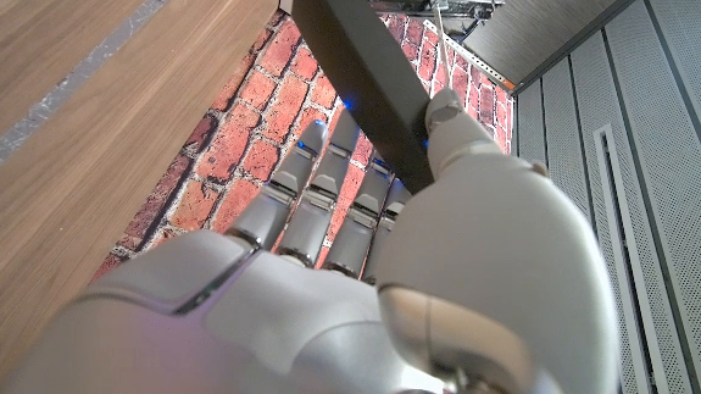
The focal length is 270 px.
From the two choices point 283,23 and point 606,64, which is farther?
point 606,64

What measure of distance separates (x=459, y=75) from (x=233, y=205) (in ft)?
2.767

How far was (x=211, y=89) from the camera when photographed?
0.550 m

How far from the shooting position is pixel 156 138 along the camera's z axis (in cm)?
43.0

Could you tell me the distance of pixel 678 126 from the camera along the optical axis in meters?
1.064

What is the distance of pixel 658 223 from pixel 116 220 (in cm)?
164.1

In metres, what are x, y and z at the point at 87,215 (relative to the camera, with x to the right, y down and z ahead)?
(-0.327, 0.022, 0.350)

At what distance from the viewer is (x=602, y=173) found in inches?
49.06

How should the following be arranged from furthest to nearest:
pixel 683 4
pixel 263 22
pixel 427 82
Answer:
1. pixel 683 4
2. pixel 427 82
3. pixel 263 22

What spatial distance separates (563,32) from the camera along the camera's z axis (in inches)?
66.25

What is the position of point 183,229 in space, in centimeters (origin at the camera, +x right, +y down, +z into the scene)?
(-29.0, 5.4, 48.3)

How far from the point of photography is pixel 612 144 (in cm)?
126.1

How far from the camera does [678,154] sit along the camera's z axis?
3.371 feet

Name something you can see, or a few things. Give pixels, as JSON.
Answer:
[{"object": "dark bar", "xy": [362, 67]}]

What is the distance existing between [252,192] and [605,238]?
143.2 centimetres

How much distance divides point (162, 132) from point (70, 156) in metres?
0.159

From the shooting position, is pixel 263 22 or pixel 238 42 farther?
pixel 263 22

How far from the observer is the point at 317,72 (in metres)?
0.707
